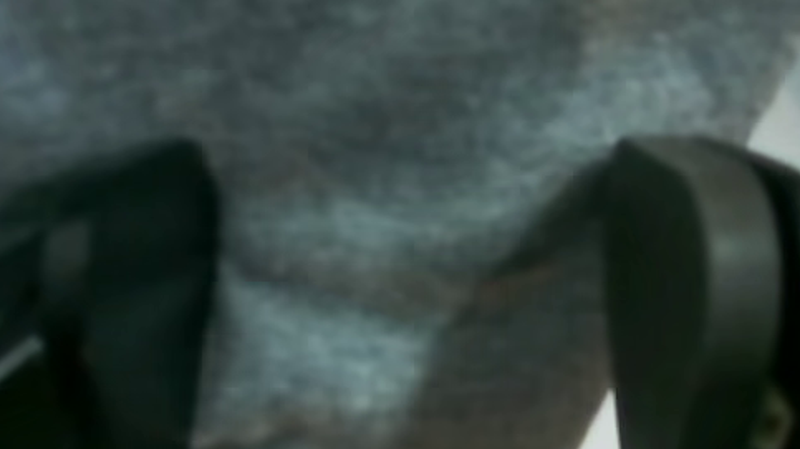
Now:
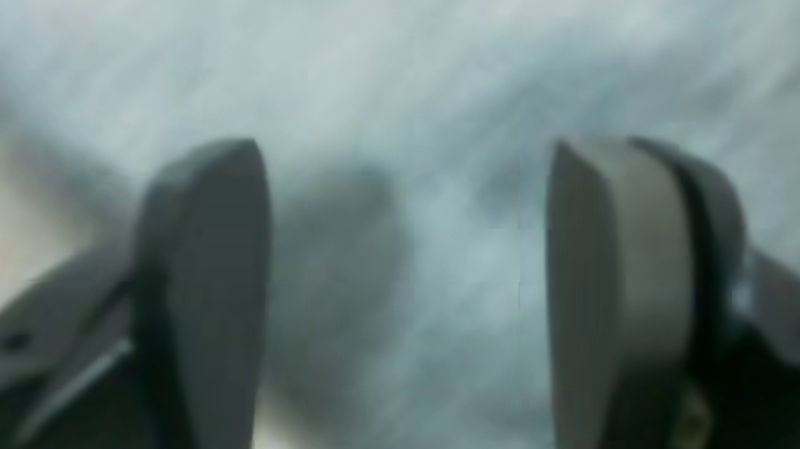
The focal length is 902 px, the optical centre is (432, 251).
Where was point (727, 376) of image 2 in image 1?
on the gripper
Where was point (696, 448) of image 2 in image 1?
on the gripper
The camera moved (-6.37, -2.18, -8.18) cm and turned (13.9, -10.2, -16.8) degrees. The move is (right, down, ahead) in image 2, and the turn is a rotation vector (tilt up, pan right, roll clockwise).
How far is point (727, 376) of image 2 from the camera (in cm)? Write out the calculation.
Match in image 1: it moves with the camera, so can't triangulate
Estimated depth ≈ 8.6 cm
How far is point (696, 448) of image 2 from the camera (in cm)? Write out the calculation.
Match in image 1: it moves with the camera, so can't triangulate
Estimated depth ≈ 9.1 cm
